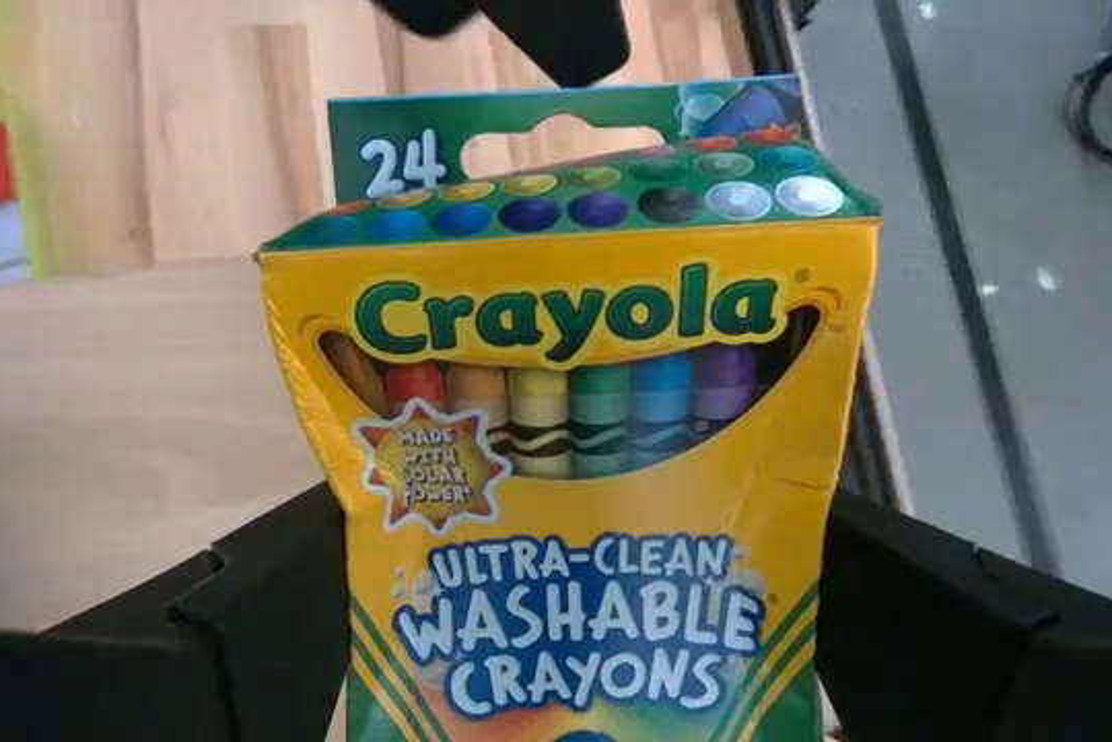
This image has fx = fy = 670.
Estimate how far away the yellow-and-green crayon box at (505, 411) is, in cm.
8.3
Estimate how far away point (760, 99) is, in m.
0.095
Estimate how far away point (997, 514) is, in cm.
144.5
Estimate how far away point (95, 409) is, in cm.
20.4
